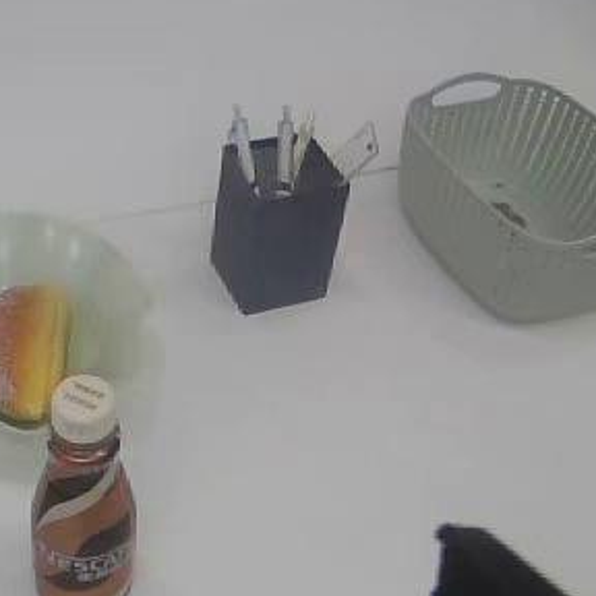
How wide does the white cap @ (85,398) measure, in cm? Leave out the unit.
3.0
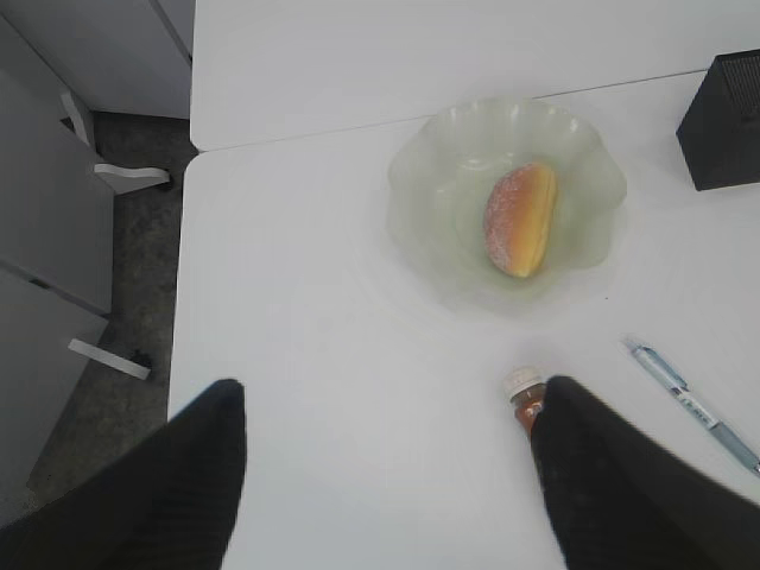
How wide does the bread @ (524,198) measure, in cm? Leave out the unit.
5.9
